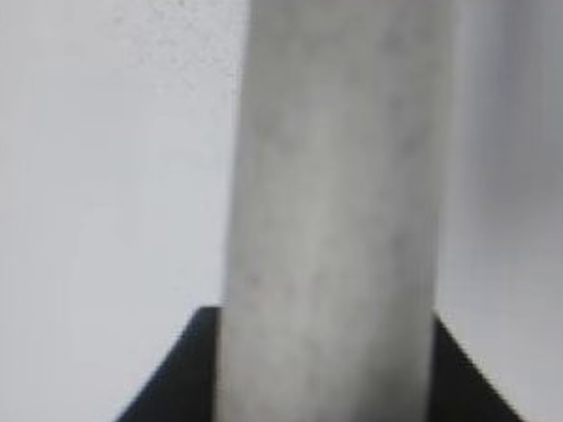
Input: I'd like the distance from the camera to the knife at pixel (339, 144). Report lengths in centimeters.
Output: From where the picture was taken, the knife at pixel (339, 144) is about 8.8cm away.
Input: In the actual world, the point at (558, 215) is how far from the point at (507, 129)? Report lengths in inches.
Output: The Euclidean distance from the point at (558, 215) to the point at (507, 129) measures 1.2in.
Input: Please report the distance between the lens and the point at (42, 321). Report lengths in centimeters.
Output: From the viewpoint of this photo, the point at (42, 321) is 28.4cm away.
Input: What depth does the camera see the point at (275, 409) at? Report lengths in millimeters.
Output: The camera is separated from the point at (275, 409) by 88mm.
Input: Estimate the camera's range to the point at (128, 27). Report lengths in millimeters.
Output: Measured from the camera, the point at (128, 27) is 243mm away.
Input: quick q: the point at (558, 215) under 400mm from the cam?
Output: yes
